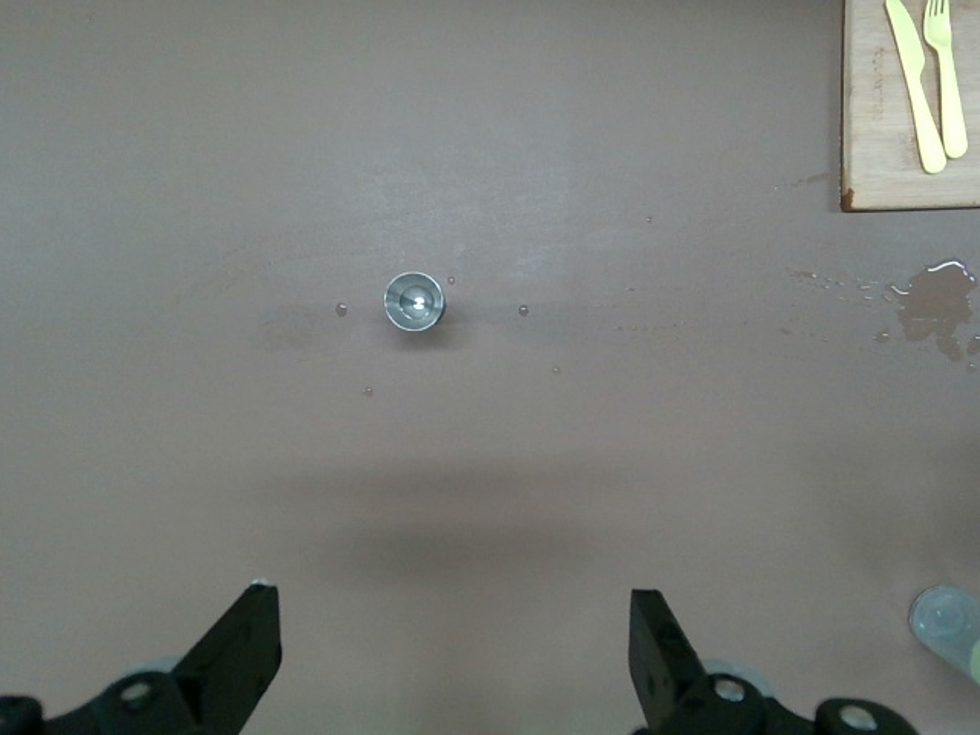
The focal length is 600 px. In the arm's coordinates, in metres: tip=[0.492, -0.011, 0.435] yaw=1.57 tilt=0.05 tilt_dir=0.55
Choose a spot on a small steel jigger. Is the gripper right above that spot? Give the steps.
Small steel jigger: at (415, 302)
Where the gripper would land: (474, 378)
Gap right in the image: about -0.047 m
Gap up in the image: about 0.079 m
Image right, in the arm's axes = (cos(yaw), sin(yaw)) = (cos(1.57), sin(1.57)) = (0.001, 1.000)
Image up, in the arm's axes = (-sin(yaw), cos(yaw)) = (-1.000, 0.001)
Move = gap right * image right + gap up * image up = -0.047 * (0.001, 1.000) + 0.079 * (-1.000, 0.001) = (-0.079, -0.047) m
Goal = tip + move = (0.492, -0.011) + (-0.079, -0.047) = (0.413, -0.058) m
Distance to move = sqrt((-0.079)^2 + (-0.047)^2) = 0.092 m
Lined up (within 0.02 m)? 0.092 >= 0.02, so no
